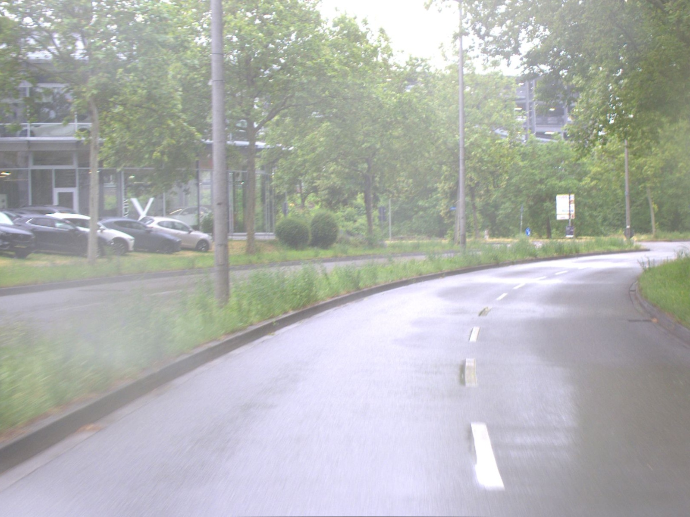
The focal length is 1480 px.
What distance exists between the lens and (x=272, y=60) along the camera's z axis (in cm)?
5569

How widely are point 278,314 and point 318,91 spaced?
110ft

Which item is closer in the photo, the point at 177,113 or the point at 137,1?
the point at 137,1

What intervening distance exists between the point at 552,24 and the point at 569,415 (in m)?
29.5

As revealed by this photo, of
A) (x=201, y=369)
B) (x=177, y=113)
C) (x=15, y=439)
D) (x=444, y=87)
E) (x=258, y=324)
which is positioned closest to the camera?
(x=15, y=439)

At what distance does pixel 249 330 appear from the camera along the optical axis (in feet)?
64.9

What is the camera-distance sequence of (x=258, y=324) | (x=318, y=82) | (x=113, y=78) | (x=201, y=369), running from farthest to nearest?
(x=318, y=82)
(x=113, y=78)
(x=258, y=324)
(x=201, y=369)

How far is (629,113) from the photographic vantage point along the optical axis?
64.4m

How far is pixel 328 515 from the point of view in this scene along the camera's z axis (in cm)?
808

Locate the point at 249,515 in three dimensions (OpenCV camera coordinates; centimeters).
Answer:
(-52, 137, 795)

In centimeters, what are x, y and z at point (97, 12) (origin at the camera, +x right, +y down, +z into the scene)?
(-785, -775, 4683)

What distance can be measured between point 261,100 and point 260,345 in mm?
37488

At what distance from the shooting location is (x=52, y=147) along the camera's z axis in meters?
74.2

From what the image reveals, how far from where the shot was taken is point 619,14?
4182 cm

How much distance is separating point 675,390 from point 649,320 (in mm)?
11357

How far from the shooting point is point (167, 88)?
4646cm

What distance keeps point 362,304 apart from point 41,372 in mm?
17543

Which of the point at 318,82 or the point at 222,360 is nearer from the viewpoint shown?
the point at 222,360

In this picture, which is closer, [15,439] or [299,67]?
[15,439]

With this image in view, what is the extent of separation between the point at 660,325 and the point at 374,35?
3802cm

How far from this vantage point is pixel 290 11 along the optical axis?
55.8m

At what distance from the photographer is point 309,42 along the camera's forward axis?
55.5m

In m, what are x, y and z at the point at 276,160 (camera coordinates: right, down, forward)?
(-3.43, -4.82, 73.54)
